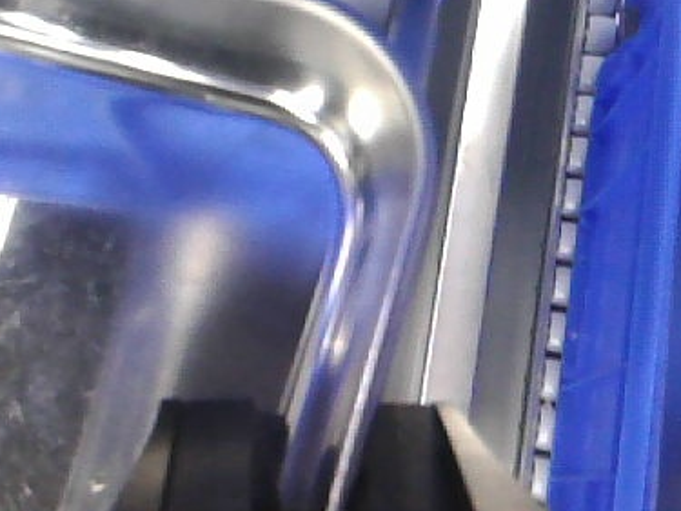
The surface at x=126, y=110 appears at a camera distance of 0.18 meters.
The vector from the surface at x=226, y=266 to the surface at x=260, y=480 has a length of 0.10 meters.
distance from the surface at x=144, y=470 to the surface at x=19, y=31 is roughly 0.11 meters
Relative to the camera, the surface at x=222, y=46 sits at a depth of 0.17 meters.
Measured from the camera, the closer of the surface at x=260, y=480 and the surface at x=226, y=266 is the surface at x=260, y=480.
